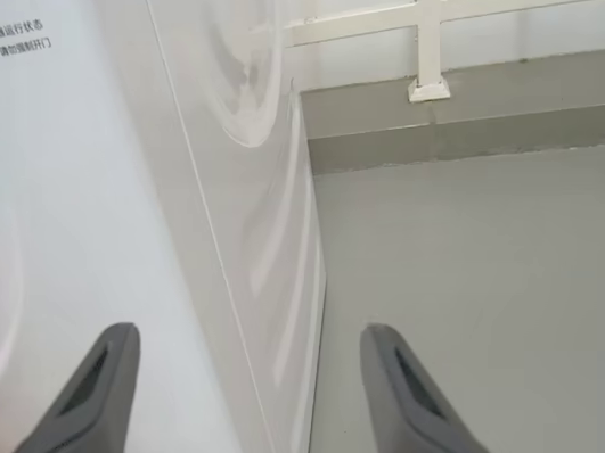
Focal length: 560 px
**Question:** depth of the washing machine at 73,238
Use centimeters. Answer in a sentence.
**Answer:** The washing machine at 73,238 appears at a camera distance of 22.8 centimeters.

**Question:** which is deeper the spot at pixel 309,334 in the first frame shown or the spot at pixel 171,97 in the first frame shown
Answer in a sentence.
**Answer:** Comparing how far the spot at pixel 309,334 in the first frame shown and the spot at pixel 171,97 in the first frame shown are from the camera, the farther is the spot at pixel 309,334 in the first frame shown.

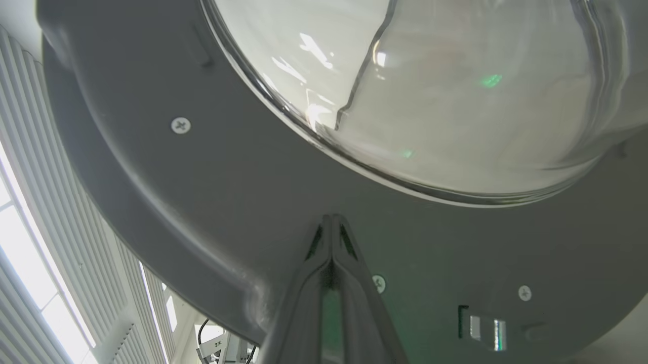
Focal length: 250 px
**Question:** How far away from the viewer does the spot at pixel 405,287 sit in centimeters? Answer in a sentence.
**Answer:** Measured from the camera, the spot at pixel 405,287 is 9.3 centimeters away.

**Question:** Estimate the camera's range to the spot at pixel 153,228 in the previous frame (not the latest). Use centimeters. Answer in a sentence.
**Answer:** The estimated depth of the spot at pixel 153,228 in the previous frame (not the latest) from the camera is 22.1 centimeters.

